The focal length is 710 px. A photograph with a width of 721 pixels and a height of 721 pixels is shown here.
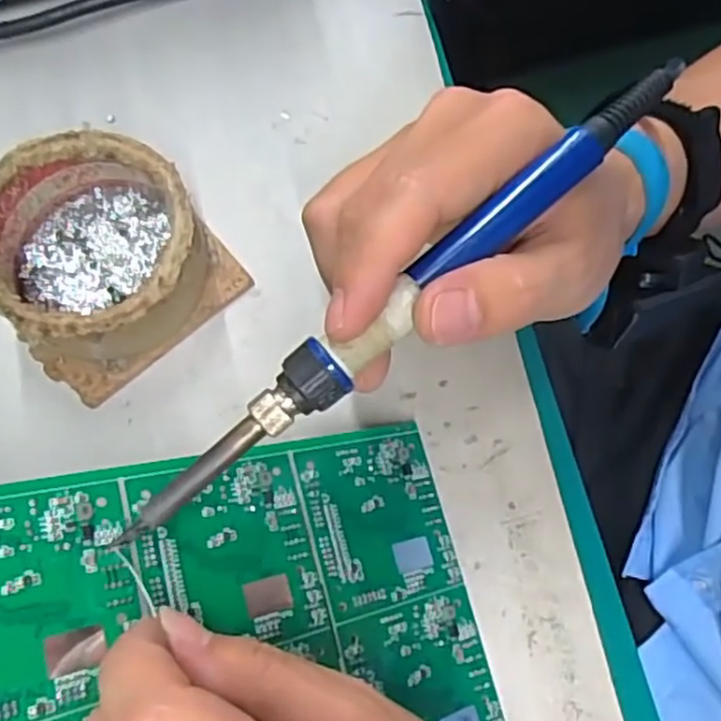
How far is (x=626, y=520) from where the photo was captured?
438 millimetres

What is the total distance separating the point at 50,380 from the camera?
0.293 m

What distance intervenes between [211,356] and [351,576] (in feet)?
0.360

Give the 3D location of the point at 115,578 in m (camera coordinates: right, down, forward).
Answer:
(-0.072, 0.064, 0.207)

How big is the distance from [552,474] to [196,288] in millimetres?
165

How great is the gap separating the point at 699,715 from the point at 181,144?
0.426m

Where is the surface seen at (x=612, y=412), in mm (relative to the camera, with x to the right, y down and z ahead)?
(160, 33, 456)

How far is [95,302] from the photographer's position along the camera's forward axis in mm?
296

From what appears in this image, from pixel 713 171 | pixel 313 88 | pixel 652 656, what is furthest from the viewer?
pixel 652 656

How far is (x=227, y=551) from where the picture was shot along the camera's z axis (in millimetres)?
228

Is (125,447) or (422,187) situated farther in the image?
(125,447)

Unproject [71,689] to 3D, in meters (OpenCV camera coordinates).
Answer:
(-0.078, 0.089, 0.191)

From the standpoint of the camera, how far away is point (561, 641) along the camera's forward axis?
0.881 feet

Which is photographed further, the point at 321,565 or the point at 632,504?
the point at 632,504

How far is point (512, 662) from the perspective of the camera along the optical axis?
26.7cm

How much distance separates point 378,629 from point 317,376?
0.100m

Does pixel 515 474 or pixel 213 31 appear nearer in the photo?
pixel 515 474

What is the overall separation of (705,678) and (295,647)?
31.5cm

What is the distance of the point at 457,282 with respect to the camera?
0.653 feet

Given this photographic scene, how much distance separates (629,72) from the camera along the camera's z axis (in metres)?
0.667

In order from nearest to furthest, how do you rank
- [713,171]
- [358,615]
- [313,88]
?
1. [358,615]
2. [713,171]
3. [313,88]

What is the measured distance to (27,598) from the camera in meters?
0.193

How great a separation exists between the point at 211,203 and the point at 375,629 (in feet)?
0.622
